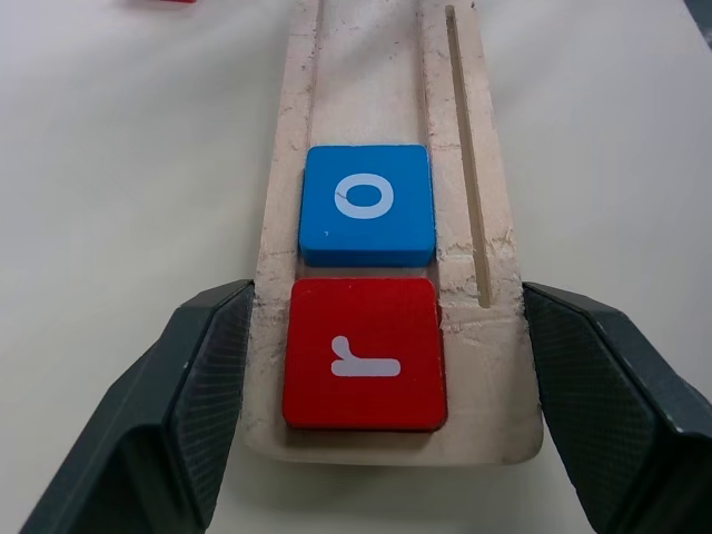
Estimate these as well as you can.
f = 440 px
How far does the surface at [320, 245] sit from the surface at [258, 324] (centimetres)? 2.3cm
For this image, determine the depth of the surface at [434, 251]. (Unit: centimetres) 10.6cm
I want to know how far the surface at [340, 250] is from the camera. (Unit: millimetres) 100mm
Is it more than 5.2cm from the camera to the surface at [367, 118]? yes
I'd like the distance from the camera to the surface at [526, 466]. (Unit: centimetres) 9.2cm
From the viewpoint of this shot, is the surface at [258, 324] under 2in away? no
